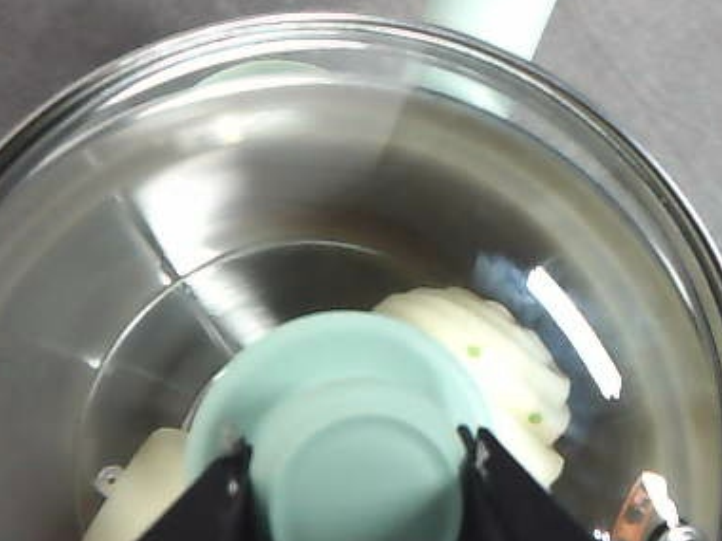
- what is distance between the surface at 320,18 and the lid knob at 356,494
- about 3.7 inches
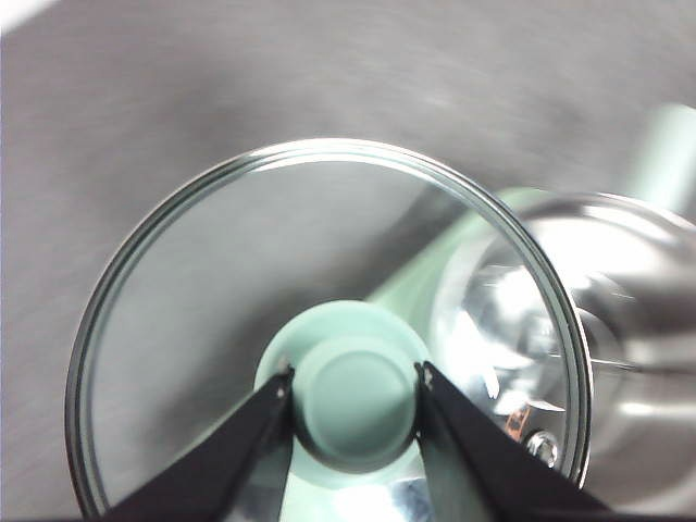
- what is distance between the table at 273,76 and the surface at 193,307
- about 7.9 inches
